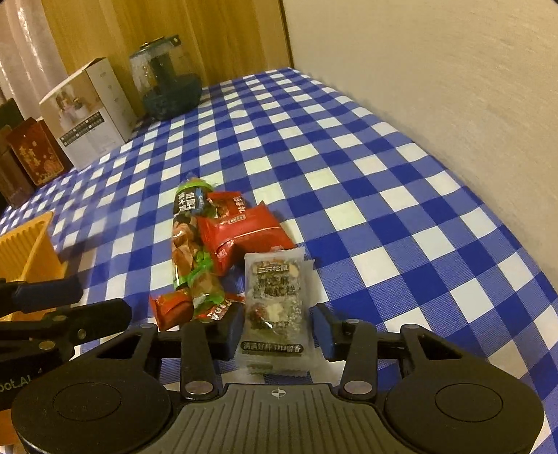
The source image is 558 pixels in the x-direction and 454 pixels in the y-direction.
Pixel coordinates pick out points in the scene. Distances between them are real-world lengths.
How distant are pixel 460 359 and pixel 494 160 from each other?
20.4cm

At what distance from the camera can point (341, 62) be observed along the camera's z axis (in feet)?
1.22

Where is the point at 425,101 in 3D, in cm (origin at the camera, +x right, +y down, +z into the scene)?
(15.6, -13.6, 23.7)

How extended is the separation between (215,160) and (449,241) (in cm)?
27.2

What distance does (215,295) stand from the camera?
169 millimetres

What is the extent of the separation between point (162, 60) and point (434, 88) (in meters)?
0.43

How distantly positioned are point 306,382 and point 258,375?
29 millimetres

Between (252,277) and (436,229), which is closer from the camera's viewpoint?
(252,277)

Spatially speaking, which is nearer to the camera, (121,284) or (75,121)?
(121,284)

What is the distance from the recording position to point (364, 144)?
11.39 inches

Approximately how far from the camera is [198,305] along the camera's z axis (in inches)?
6.53

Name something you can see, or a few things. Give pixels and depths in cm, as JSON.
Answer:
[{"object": "blue-checked table", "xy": [387, 197], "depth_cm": 22.9}, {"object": "nut bar", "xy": [273, 301], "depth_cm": 15.6}]

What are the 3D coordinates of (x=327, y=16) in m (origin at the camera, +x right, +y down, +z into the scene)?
(0.078, -0.341, 0.335)

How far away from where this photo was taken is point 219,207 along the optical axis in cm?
24.1

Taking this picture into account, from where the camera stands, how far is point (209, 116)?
43.2cm

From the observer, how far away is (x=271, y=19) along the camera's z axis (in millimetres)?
480

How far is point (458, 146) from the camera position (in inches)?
8.56

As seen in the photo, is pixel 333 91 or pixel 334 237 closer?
pixel 334 237
